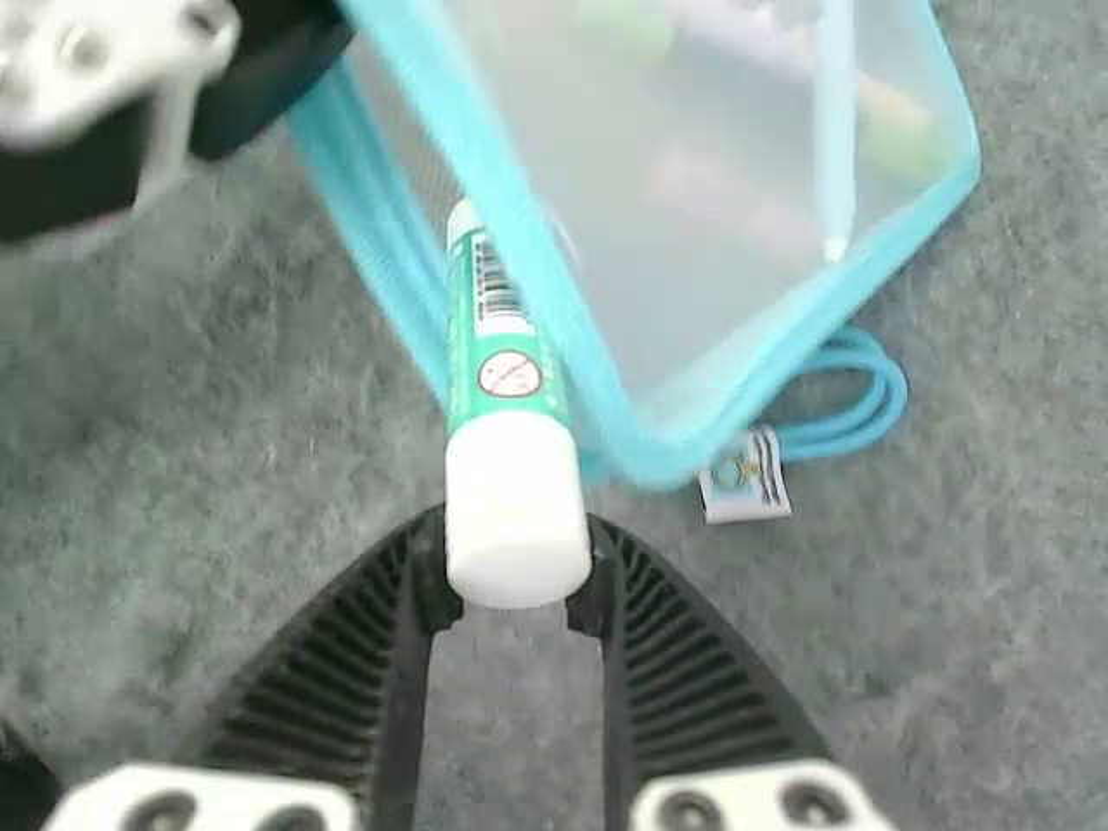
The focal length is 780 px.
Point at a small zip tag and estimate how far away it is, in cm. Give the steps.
Location: (745, 487)
Edges: (700, 485), (780, 470)
Size in pixels = sqrt((780 - 700)^2 + (485 - 470)^2) = 81 px
Actual size: about 2.8 cm
Distance from the camera = focal length * actual size / size in pixels = 780 * 2.8 / 81 = 27.0 cm
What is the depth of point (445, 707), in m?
0.249
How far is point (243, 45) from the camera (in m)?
0.131
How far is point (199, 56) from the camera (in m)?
0.121
